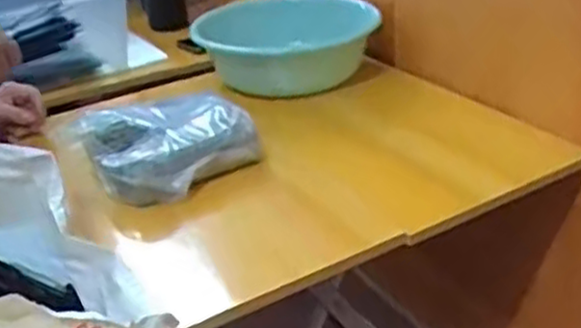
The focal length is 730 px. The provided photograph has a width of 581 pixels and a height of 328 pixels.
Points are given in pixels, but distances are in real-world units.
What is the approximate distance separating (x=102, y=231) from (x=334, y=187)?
0.31 metres

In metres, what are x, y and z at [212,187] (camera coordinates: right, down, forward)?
(-0.100, 0.030, 0.939)

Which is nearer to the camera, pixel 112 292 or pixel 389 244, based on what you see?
pixel 112 292

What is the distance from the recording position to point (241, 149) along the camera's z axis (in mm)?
978

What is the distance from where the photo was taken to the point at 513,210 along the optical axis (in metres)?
1.03

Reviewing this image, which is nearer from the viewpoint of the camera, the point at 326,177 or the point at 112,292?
the point at 112,292

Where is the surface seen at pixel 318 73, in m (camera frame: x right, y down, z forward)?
(0.045, -0.144, 1.152)

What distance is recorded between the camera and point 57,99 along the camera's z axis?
126.0 centimetres

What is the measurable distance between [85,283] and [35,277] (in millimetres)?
129

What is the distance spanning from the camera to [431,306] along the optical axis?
3.654 feet

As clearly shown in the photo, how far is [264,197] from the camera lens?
966 millimetres

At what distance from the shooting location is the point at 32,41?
3.426 feet

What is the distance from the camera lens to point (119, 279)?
2.255ft

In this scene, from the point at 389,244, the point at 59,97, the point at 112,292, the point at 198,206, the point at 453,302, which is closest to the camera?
the point at 112,292

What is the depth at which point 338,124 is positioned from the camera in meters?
1.08

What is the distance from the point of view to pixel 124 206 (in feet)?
2.93

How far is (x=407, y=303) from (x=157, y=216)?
1.399ft

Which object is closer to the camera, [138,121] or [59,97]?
[138,121]

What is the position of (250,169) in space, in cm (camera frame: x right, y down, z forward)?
(-5.3, 0.7, 98.2)

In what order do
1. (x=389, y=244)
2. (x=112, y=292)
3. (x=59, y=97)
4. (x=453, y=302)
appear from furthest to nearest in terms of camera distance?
(x=59, y=97)
(x=453, y=302)
(x=389, y=244)
(x=112, y=292)

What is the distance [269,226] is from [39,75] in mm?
445

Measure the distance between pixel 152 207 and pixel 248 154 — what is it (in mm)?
164

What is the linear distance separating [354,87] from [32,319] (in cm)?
75.1
